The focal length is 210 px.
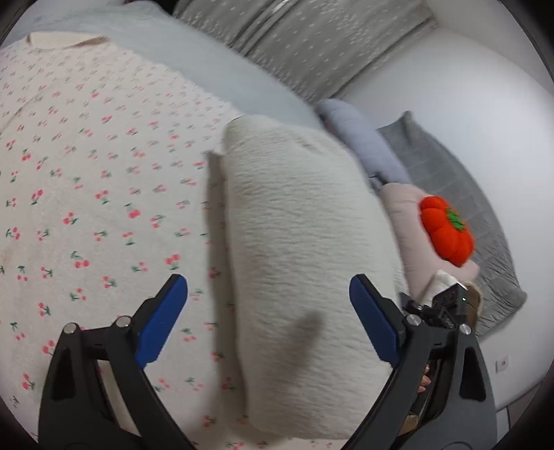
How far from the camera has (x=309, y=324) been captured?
0.130m

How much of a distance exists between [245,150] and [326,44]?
203.8 centimetres

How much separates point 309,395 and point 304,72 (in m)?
2.197

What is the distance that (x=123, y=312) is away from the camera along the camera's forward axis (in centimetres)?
12.7

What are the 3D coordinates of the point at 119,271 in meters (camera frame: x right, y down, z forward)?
(-0.126, 0.040, 0.144)

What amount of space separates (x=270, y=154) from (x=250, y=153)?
21 mm

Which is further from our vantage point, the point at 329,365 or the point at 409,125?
the point at 409,125

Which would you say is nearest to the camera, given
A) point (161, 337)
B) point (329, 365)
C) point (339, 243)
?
point (161, 337)

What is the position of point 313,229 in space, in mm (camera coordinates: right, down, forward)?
(34, 5, 162)

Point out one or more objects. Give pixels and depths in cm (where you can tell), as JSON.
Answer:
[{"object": "folded cream fleece garment", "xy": [305, 263], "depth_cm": 15.0}, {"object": "pale pink cushion", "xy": [403, 222], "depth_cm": 73.4}, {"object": "cherry-printed cream bedspread", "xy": [87, 194], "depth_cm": 14.9}, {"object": "orange plush pumpkin", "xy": [447, 230], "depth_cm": 59.6}, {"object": "grey quilted blanket", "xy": [461, 194]}]

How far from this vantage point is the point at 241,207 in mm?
189

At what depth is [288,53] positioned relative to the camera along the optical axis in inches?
57.74

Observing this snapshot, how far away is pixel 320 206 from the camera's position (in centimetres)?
17.0

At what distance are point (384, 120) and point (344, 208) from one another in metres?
1.985

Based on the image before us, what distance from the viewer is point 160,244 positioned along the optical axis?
0.607 feet

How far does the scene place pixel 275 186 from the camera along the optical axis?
182 millimetres

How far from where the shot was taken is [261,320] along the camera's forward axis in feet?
0.467

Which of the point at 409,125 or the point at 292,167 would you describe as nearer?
the point at 292,167
